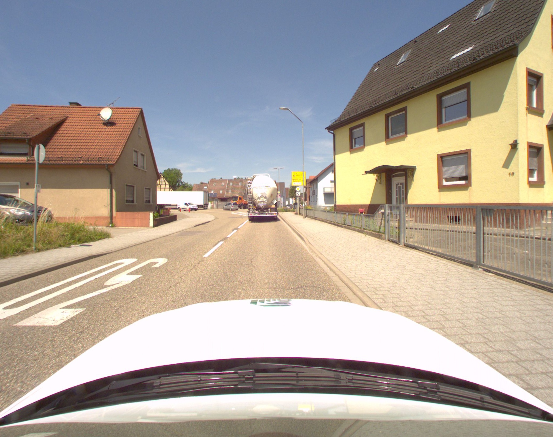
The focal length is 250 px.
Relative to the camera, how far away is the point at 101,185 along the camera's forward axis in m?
15.6

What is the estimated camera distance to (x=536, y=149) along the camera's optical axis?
34.7 feet

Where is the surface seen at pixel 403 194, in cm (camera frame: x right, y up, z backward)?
(696, 131, -1432)

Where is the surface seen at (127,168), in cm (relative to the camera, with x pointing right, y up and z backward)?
(-1065, 352, -1757)

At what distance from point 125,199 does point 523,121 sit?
2145cm

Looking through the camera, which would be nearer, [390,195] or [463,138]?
[463,138]

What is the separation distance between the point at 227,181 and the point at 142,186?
53109 mm

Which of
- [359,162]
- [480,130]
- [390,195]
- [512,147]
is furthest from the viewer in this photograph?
[359,162]

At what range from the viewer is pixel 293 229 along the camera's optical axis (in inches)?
558

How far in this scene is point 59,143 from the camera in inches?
636

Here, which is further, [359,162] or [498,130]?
[359,162]

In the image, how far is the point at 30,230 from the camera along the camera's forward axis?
8.49m

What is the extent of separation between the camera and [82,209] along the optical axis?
1560 cm

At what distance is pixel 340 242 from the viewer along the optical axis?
9078mm

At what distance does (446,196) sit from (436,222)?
6.75 m

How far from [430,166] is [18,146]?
78.4 ft

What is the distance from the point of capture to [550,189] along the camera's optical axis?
1087 centimetres

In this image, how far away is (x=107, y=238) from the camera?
11.1m

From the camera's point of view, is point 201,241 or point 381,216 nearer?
point 381,216

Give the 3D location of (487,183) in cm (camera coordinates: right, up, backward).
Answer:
(855, 142, -1061)

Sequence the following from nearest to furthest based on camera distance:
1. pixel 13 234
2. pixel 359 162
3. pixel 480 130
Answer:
pixel 13 234 < pixel 480 130 < pixel 359 162

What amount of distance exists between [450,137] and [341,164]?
7207mm

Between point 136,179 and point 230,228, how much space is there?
917 centimetres
